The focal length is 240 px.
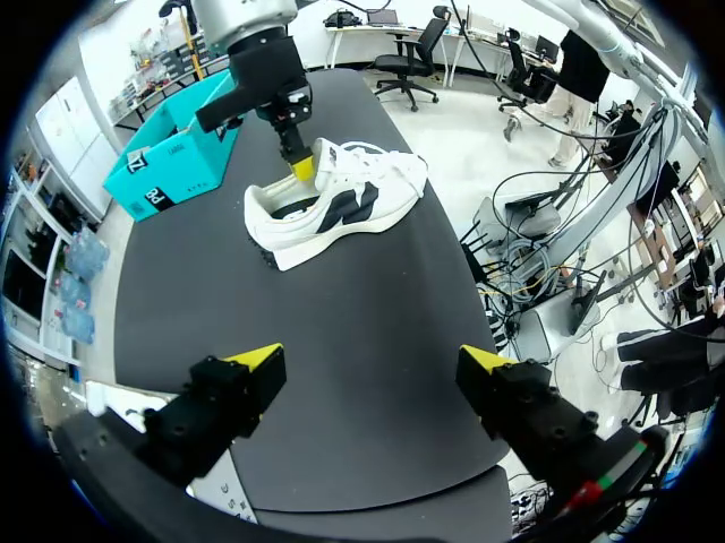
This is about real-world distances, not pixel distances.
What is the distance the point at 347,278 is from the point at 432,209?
18.2 cm

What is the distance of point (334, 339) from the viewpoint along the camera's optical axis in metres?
0.29

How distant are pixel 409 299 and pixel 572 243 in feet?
2.57

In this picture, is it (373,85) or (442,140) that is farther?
(373,85)

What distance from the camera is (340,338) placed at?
0.29 m

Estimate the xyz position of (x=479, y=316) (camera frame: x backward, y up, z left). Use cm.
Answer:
(-30.4, -7.0, -15.6)

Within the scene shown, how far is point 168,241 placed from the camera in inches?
13.90

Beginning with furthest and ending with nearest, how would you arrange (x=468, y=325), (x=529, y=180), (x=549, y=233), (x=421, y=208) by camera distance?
1. (x=529, y=180)
2. (x=549, y=233)
3. (x=421, y=208)
4. (x=468, y=325)

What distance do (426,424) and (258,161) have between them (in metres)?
0.56

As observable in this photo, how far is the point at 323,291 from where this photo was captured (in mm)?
318

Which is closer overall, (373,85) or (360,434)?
(360,434)

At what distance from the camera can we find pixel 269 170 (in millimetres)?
422

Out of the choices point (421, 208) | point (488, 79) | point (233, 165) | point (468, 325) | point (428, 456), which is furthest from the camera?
point (488, 79)

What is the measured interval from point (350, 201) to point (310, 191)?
6.8 cm

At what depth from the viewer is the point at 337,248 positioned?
34.6 cm

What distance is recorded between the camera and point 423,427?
0.24 meters

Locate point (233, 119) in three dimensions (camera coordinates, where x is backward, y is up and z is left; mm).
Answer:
(-175, 145, 132)

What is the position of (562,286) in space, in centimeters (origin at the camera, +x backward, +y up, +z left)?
(-84.2, -9.7, -91.0)

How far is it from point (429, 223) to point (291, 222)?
0.21 metres

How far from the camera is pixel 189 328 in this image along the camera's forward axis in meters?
0.29

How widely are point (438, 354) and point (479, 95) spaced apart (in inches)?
128.20

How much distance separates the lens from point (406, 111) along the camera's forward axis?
1866 mm

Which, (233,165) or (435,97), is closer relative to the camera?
(233,165)
